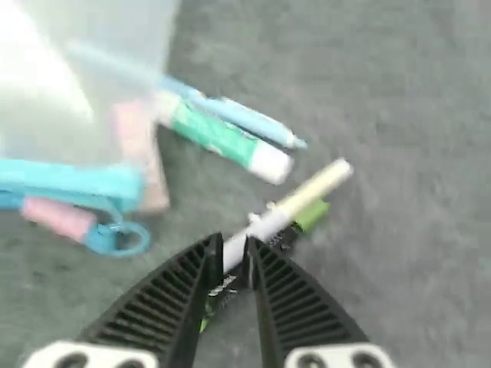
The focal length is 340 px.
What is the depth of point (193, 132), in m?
0.190
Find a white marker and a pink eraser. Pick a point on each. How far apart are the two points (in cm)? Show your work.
White marker: at (334, 174), depth: about 21.8 cm
Pink eraser: at (133, 123), depth: about 19.2 cm
Offset across the image: about 12.1 cm
Depth offset = 21.8 - 19.2 = 2.6 cm
Straight-line distance = sqrt(offset across the image^2 + depth offset^2) = sqrt(12.1^2 + 2.6^2) = 12.4 cm
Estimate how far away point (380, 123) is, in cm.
25.3
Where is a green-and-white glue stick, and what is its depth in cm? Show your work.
Location: (219, 136)
Opposite edges: (212, 151), (228, 123)
Span in the image = sqrt((228 - 212)^2 + (151 - 123)^2) = 32 px
True span: about 1.8 cm
Depth = focal length * true span / span in the image = 340 * 1.8 / 32 = 19.1 cm
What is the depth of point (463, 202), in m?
0.259
